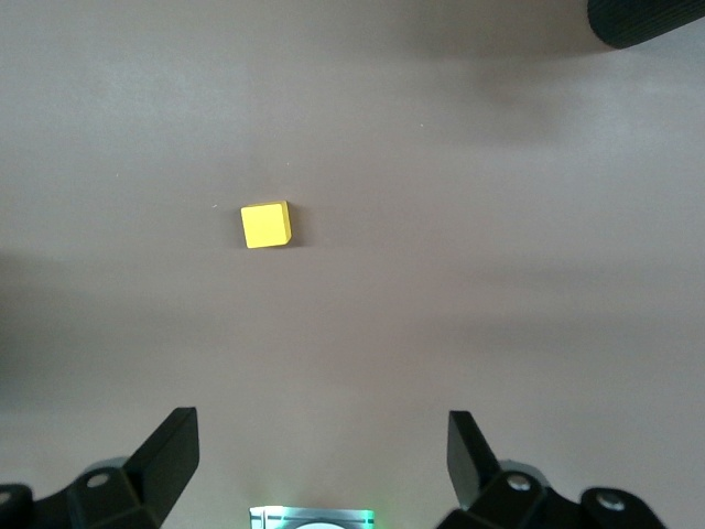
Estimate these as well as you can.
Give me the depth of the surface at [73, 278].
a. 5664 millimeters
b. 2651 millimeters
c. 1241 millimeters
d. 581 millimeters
d. 581 millimeters
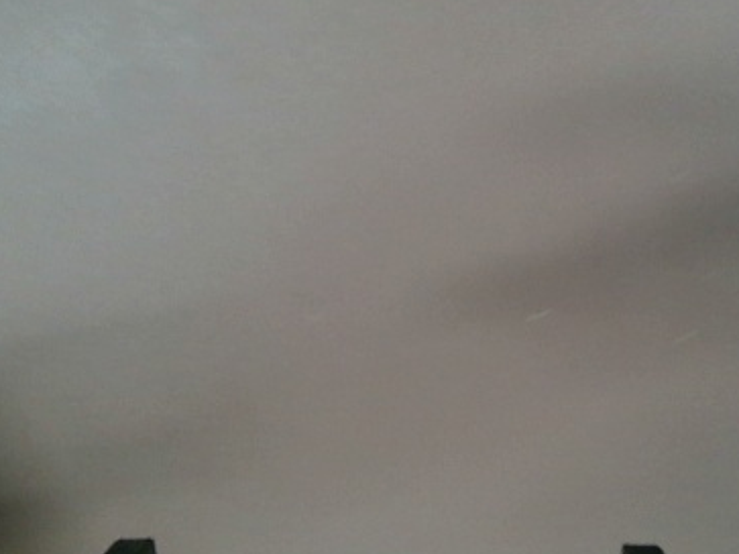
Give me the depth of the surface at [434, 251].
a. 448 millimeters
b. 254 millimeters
a. 448 millimeters
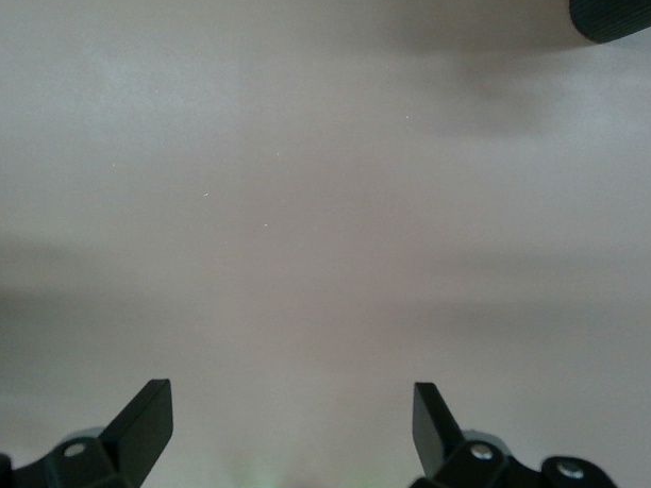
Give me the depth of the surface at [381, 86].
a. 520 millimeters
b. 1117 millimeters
a. 520 millimeters
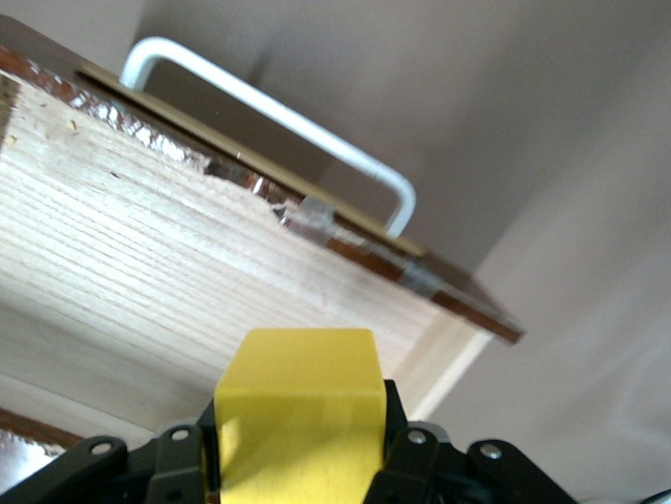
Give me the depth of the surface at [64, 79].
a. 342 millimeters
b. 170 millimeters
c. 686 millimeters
b. 170 millimeters
